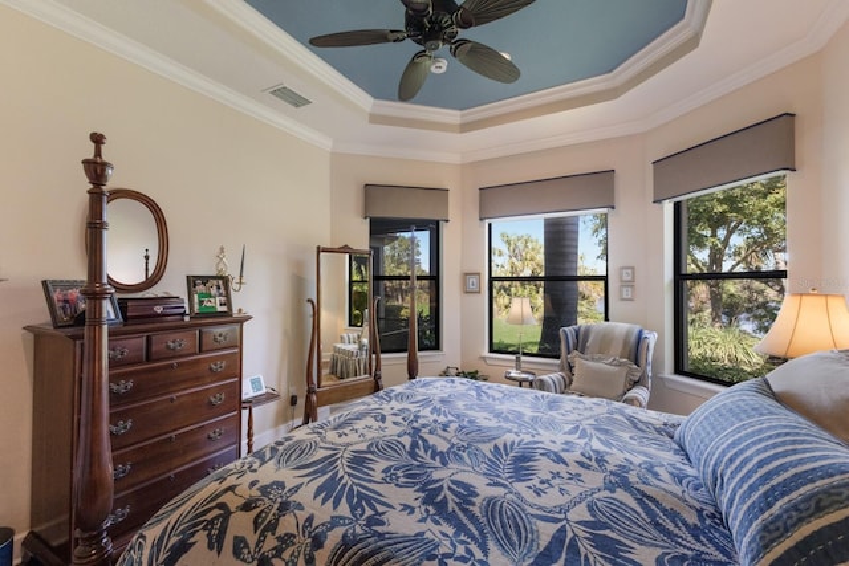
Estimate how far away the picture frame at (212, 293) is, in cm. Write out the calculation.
Edge pixels: (187, 294), (231, 294)
True span ~ 28.6 cm
Apparent span = 231 - 187 = 44 px
Focal length ~ 380 px
Distance from the camera = focal length * true span / apparent span = 380 * 28.6 / 44 = 247.0 cm
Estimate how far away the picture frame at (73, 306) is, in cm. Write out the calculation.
Edge pixels: (46, 303), (118, 301)
True span ~ 34.5 cm
Apparent span = sqrt((118 - 46)**2 + (303 - 301)**2) = 72 px
Distance from the camera = focal length * true span / apparent span = 380 * 34.5 / 72 = 182.1 cm
